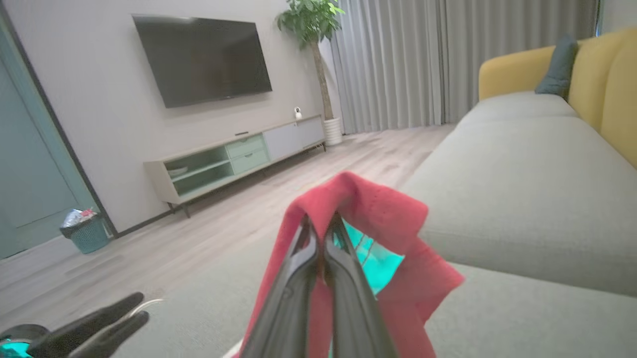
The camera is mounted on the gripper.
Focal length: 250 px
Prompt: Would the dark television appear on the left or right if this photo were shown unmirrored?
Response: Left.

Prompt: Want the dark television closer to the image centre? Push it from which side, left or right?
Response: Left.

